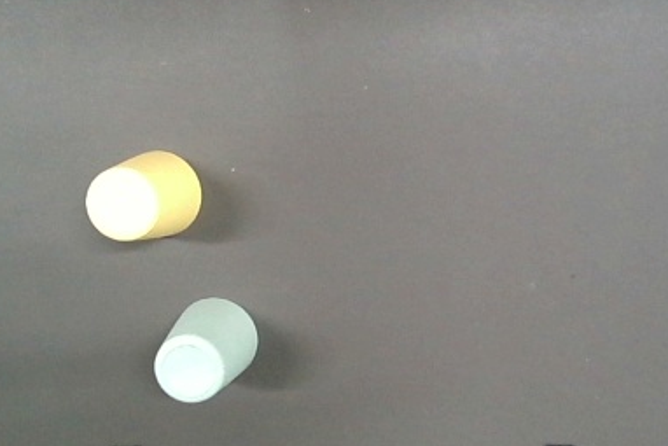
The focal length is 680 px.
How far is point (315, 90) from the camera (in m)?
0.58
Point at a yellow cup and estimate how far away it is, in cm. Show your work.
Position in the image: (147, 198)
Edges: (131, 159), (157, 237)
Apparent size = sqrt((157 - 131)^2 + (237 - 159)^2) = 82 px
Real size ≈ 6.5 cm
Distance from the camera = focal length * real size / apparent size = 680 * 6.5 / 82 = 53.9 cm
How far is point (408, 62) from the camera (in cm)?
57.9
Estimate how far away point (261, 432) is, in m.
0.64
